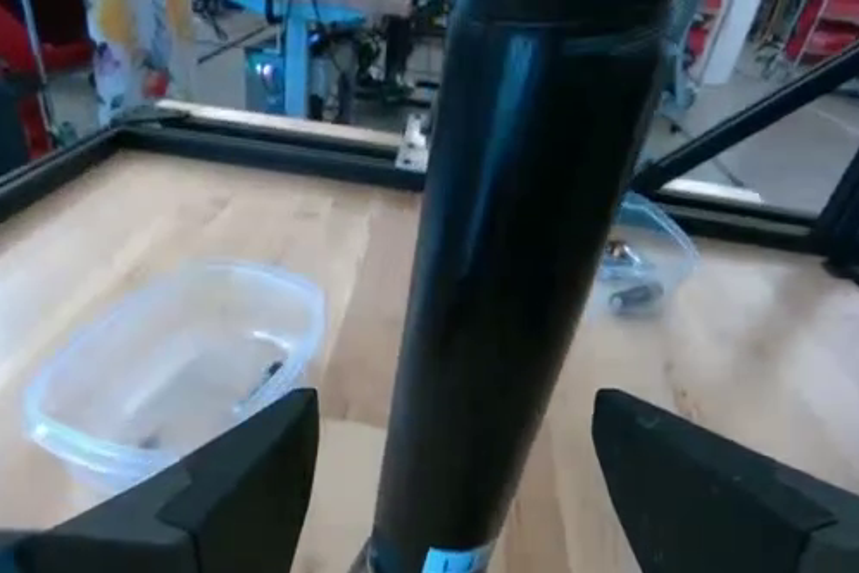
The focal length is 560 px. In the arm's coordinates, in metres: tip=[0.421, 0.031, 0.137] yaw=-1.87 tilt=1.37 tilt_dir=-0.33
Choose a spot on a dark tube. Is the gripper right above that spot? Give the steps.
Dark tube: at (551, 71)
Going straight down, the gripper lands at: (456, 411)
Offset right in the image ≈ 0.004 m
Offset up in the image ≈ 0.004 m
Image right, in the arm's axes = (cos(yaw), sin(yaw)) = (cos(-1.87), sin(-1.87)) = (-0.295, -0.956)
Image up, in the arm's axes = (-sin(yaw), cos(yaw)) = (0.956, -0.295)
Move = offset right · image right + offset up · image up = 0.004 · (-0.295, -0.956) + 0.004 · (0.956, -0.295) = (0.003, -0.005) m
New position = tip + move = (0.421, 0.031) + (0.003, -0.005) = (0.424, 0.026) m
Distance to move = √(0.003² + (-0.005)²) = 0.006 m
Lined up (within 0.02 m)? 0.006 < 0.02, so yes
